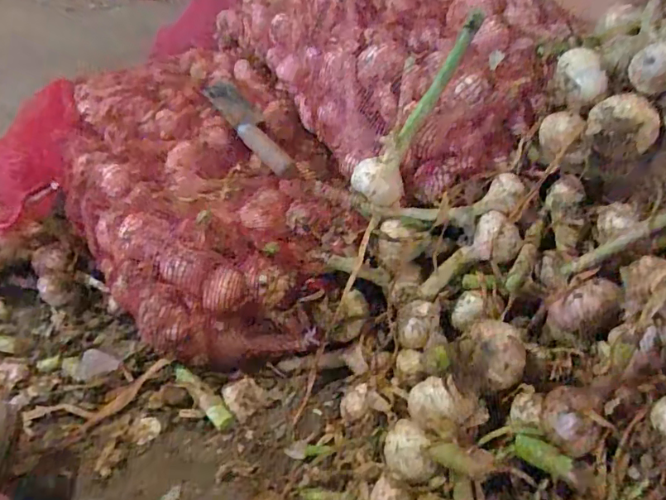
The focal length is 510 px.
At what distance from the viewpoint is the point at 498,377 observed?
0.44m

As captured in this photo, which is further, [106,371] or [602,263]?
[106,371]

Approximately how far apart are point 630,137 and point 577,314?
154 mm

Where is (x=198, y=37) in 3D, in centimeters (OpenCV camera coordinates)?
(-30.7, -48.4, 115.8)

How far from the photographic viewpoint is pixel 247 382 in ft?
1.89

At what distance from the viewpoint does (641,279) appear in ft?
1.28

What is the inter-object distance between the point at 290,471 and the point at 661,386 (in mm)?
326

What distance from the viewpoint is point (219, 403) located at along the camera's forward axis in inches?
21.56

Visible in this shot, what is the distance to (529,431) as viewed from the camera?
0.41 metres

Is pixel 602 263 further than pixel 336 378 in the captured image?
No

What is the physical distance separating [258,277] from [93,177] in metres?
0.28

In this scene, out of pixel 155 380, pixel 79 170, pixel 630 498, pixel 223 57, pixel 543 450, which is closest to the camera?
pixel 630 498

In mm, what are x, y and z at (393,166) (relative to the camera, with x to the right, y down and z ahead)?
(61, -84, 505)

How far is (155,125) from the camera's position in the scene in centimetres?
72.2

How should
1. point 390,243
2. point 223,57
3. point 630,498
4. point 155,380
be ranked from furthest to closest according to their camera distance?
point 223,57 > point 155,380 > point 390,243 > point 630,498

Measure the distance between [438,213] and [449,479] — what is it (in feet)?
0.82

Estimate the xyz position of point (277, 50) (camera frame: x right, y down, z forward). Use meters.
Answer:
(-0.083, -0.302, 0.764)

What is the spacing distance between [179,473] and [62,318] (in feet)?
0.96

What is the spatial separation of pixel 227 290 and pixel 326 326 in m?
0.12

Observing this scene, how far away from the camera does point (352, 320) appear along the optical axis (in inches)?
21.96

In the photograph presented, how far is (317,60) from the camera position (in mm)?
635

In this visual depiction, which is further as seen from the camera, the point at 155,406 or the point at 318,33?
the point at 318,33

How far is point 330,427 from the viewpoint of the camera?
0.53 m
